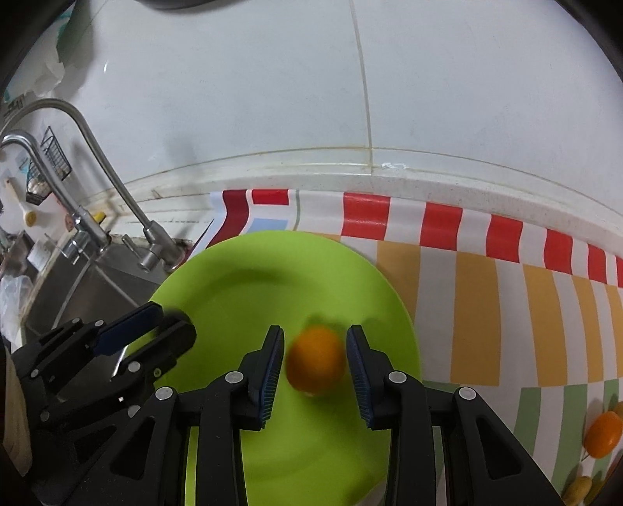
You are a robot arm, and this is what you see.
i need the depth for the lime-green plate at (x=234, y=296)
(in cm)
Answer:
Approximately 18.4 cm.
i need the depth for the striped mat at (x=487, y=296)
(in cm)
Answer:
Approximately 14.8 cm.
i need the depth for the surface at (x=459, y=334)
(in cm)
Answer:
Approximately 13.7 cm.
